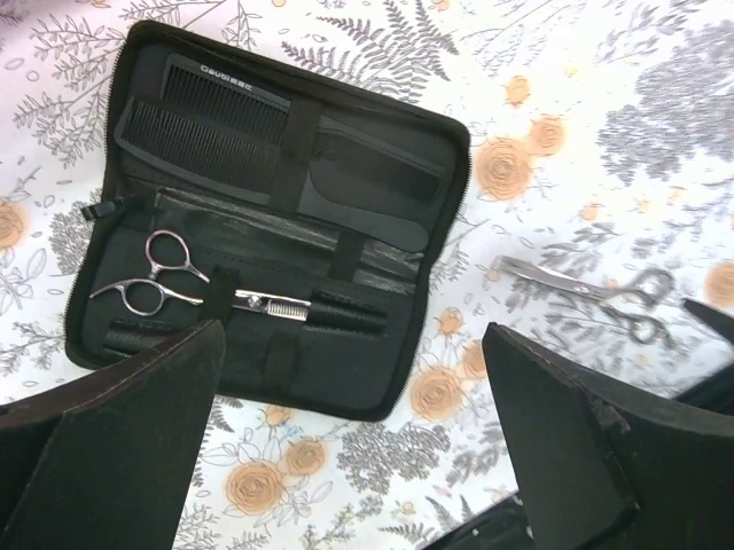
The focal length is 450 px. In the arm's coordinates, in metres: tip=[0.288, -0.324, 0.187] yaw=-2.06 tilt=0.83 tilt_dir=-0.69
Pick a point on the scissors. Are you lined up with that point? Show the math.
Scissors: pixel (279, 306)
Going straight down, the gripper lands at: (306, 289)
Error right in the picture: about -0.018 m
Error up in the picture: about -0.011 m
Picture right, in the arm's axes = (cos(yaw), sin(yaw)) = (cos(-2.06), sin(-2.06)) = (-0.470, -0.883)
Picture up, in the arm's axes = (-sin(yaw), cos(yaw)) = (0.883, -0.470)
Move = error right * picture right + error up * picture up = -0.018 * (-0.470, -0.883) + (-0.011) * (0.883, -0.470) = (-0.001, 0.021) m
Goal = tip + move = (0.288, -0.324) + (-0.001, 0.021) = (0.287, -0.303) m
Length of the move = sqrt((-0.001)^2 + 0.021^2) = 0.021 m
Lined up (within 0.02 m)? 0.021 >= 0.02, so no
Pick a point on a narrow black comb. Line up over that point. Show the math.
Narrow black comb: pixel (204, 92)
Going straight down, the gripper lands at: (306, 289)
Error right in the picture: about -0.062 m
Error up in the picture: about 0.121 m
Picture right, in the arm's axes = (cos(yaw), sin(yaw)) = (cos(-2.06), sin(-2.06)) = (-0.470, -0.883)
Picture up, in the arm's axes = (-sin(yaw), cos(yaw)) = (0.883, -0.470)
Move = error right * picture right + error up * picture up = -0.062 * (-0.470, -0.883) + 0.121 * (0.883, -0.470) = (0.136, -0.002) m
Goal = tip + move = (0.288, -0.324) + (0.136, -0.002) = (0.424, -0.326) m
Length of the move = sqrt(0.136^2 + (-0.002)^2) = 0.136 m
Lined up already (within 0.02 m)? 0.136 >= 0.02, so no
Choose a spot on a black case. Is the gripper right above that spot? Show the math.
Black case: pixel (235, 143)
Going straight down, the gripper lands at: (306, 289)
Error right in the picture: about -0.044 m
Error up in the picture: about 0.092 m
Picture right, in the arm's axes = (cos(yaw), sin(yaw)) = (cos(-2.06), sin(-2.06)) = (-0.470, -0.883)
Picture up, in the arm's axes = (-sin(yaw), cos(yaw)) = (0.883, -0.470)
Move = error right * picture right + error up * picture up = -0.044 * (-0.470, -0.883) + 0.092 * (0.883, -0.470) = (0.102, -0.004) m
Goal = tip + move = (0.288, -0.324) + (0.102, -0.004) = (0.390, -0.328) m
Length of the move = sqrt(0.102^2 + (-0.004)^2) = 0.102 m
Lined up (within 0.02 m)? 0.102 >= 0.02, so no
